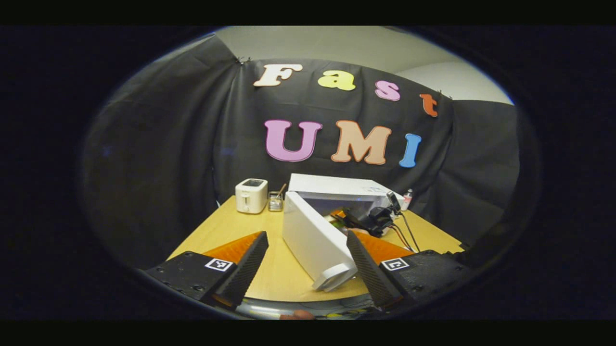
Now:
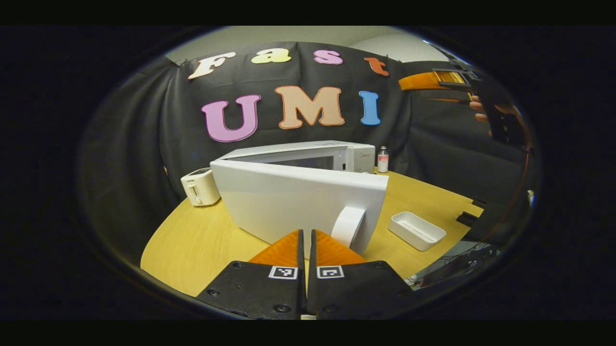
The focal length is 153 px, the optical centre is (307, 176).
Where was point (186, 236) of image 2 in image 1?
[236, 238]
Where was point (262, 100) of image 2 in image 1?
[322, 129]
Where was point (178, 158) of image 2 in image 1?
[230, 164]
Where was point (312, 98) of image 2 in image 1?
[365, 136]
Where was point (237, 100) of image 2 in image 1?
[301, 124]
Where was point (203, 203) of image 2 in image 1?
[249, 211]
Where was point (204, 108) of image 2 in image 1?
[267, 123]
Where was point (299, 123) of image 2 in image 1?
[348, 158]
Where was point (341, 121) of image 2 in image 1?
[383, 161]
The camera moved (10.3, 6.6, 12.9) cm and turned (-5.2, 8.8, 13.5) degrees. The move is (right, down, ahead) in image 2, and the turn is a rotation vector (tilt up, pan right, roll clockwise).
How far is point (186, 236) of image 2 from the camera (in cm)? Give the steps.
In image 1: (236, 238)
Lens distortion: too large to triangulate
Depth by eye ≈ 32.6 cm
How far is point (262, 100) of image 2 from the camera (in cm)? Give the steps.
In image 1: (322, 129)
Lens distortion: too large to triangulate
Depth by eye ≈ 64.7 cm
